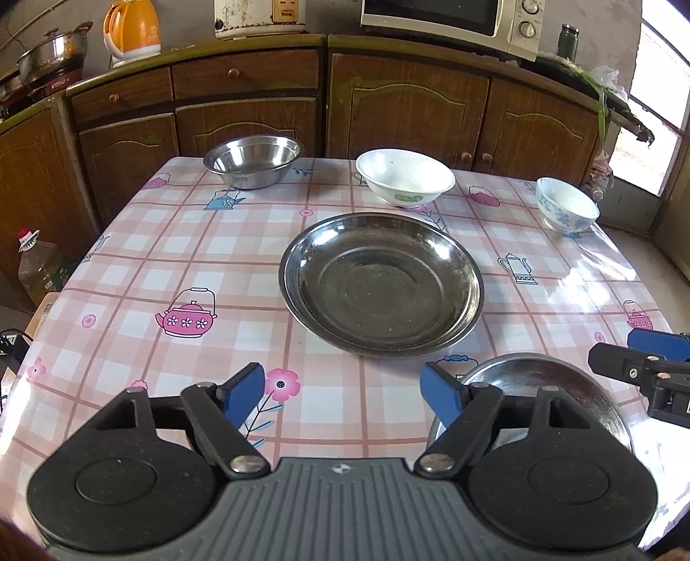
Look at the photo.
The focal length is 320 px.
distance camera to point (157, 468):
2.0 in
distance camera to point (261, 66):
23.8 in
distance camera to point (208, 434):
2.7 in
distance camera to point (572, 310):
13.8 in
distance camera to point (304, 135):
29.1 in
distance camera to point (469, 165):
29.9 in
